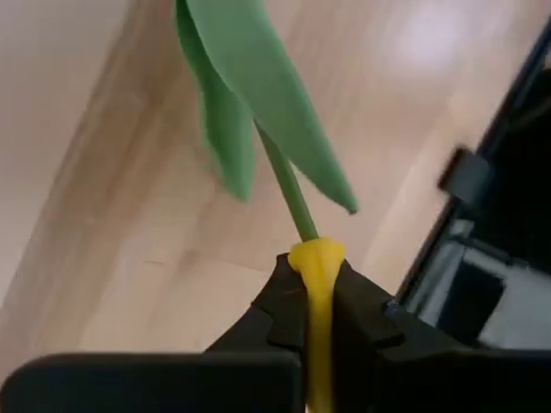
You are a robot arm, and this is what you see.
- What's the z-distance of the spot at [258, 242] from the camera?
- In camera coordinates, the spot at [258, 242] has a depth of 149 millimeters.
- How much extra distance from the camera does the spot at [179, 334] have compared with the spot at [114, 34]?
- How much farther the spot at [179, 334] is than the spot at [114, 34] from the camera: 47 millimeters.
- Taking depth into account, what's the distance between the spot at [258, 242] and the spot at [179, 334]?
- The straight-line distance between the spot at [258, 242] and the spot at [179, 334] is 48 millimeters.
